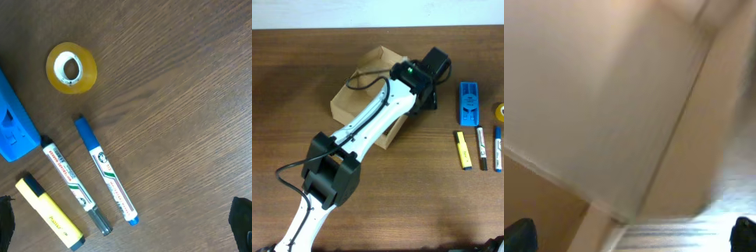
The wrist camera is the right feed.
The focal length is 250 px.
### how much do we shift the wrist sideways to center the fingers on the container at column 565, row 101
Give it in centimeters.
left 5.1

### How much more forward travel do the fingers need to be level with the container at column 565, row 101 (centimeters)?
10.5

